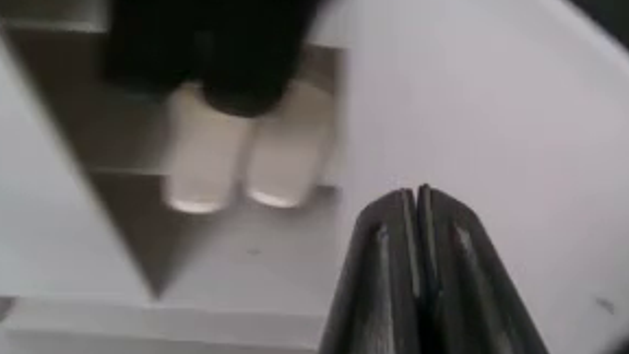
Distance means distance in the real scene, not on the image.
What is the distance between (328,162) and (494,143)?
1.351 feet

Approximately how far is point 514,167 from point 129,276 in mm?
621

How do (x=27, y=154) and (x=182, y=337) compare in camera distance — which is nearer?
(x=27, y=154)

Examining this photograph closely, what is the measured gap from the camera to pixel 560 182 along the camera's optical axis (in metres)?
0.40

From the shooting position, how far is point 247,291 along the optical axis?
101.5 cm

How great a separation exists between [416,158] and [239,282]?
55.2 cm

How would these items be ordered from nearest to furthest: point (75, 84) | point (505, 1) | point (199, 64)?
point (505, 1) → point (199, 64) → point (75, 84)

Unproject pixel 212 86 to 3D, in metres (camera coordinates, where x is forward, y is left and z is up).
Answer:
(0.585, 0.080, 0.071)

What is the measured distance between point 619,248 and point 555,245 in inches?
2.11

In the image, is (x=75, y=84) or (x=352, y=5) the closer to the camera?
(x=352, y=5)

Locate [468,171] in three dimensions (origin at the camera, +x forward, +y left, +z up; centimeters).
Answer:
(47.5, -10.3, 0.3)

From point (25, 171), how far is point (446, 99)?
0.44 metres

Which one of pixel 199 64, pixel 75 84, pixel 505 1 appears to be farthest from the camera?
pixel 75 84

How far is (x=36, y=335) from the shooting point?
1152mm

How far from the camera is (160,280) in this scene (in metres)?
1.02

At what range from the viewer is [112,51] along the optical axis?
0.60 metres

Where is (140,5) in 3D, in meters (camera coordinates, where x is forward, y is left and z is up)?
(0.618, 0.142, 0.140)

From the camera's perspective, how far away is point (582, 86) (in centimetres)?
34.3

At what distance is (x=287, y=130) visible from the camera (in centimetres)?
83.7

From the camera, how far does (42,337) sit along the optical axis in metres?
1.15

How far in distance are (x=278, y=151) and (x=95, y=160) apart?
0.686ft

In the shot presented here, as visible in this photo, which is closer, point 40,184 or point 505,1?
point 505,1

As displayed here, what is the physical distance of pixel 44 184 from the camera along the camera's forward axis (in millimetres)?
727
